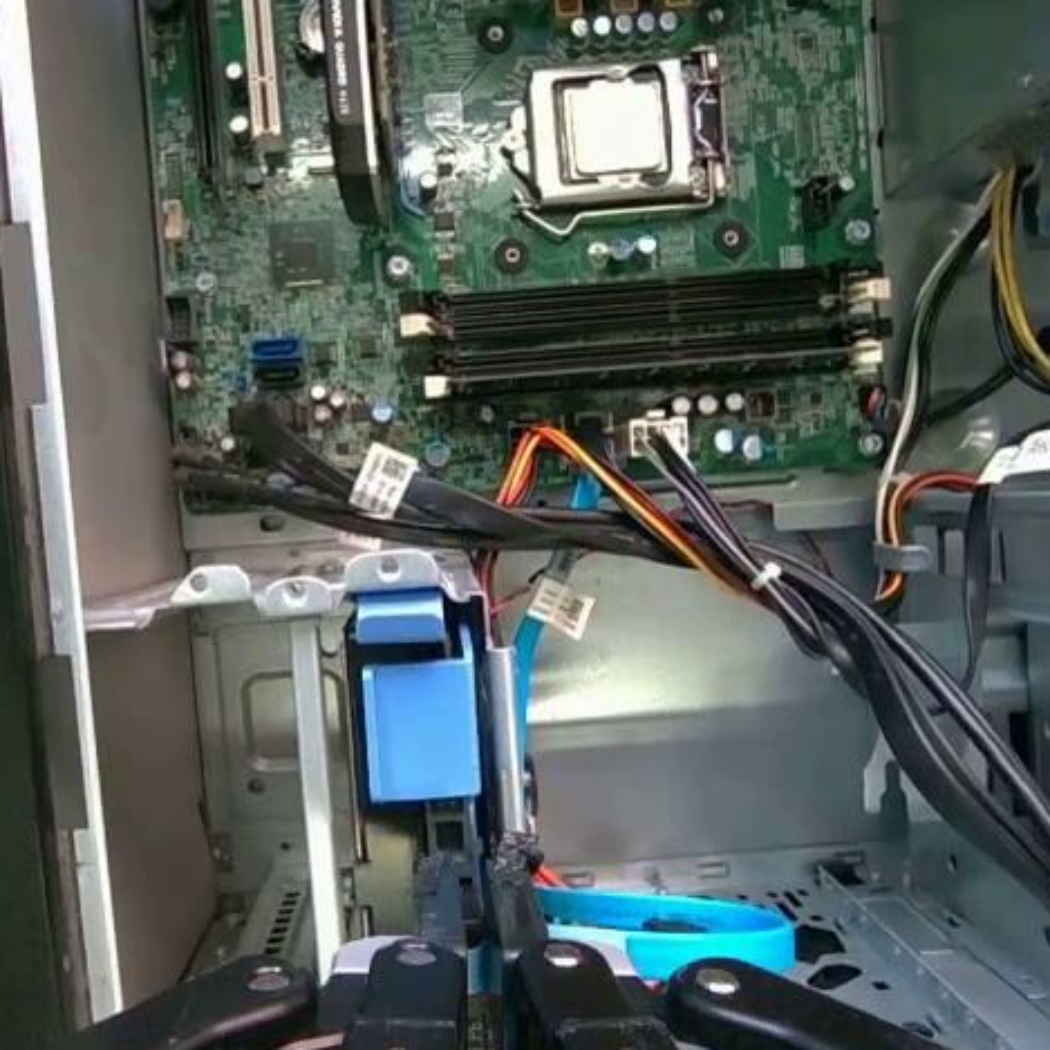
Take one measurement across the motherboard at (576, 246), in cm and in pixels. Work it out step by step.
Physical span ≈ 24.5 cm
Endpoints: (162, 246), (876, 246)
Apparent span = 876 - 162 = 714 px
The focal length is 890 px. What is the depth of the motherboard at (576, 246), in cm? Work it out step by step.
Depth = focal length * physical span / apparent span = 890 * 24.5 / 714 = 30.5 cm
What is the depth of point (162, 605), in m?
0.175
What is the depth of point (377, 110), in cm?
23.7
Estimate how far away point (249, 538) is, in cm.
31.9
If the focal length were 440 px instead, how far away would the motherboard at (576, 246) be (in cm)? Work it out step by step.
Depth = focal length * physical span / apparent span = 440 * 24.5 / 714 = 15.1 cm
